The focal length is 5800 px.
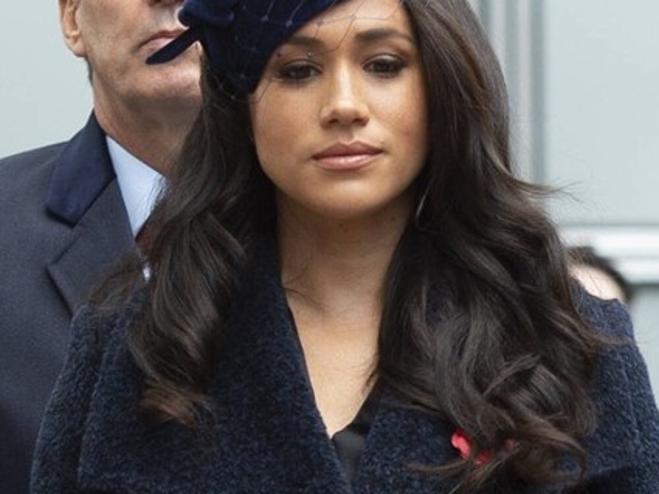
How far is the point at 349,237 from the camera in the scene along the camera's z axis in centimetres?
528

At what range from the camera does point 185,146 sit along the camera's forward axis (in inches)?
218

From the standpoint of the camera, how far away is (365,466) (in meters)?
4.98

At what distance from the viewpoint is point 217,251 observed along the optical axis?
530 cm

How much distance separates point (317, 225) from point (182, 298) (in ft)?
0.54

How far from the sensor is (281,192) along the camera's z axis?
17.7ft

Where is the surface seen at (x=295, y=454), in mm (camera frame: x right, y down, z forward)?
(-29, 179, 4999)

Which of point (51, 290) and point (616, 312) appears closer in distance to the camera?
point (616, 312)

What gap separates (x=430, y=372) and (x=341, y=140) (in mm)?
219

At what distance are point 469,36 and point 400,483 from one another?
46 centimetres

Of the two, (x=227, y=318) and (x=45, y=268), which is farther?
(x=45, y=268)

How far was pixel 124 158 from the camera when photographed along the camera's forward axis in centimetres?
641

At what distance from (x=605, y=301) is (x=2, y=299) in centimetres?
108

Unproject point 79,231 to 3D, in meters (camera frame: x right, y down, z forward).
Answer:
(-0.27, -0.02, 6.27)

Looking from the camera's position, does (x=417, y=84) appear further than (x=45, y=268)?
No

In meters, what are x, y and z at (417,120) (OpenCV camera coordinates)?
(0.08, -0.11, 5.15)

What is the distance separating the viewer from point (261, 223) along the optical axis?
17.6 feet

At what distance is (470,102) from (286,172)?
177 millimetres

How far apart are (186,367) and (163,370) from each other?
0.02 meters

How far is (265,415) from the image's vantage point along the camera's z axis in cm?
505

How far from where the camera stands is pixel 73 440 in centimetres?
518
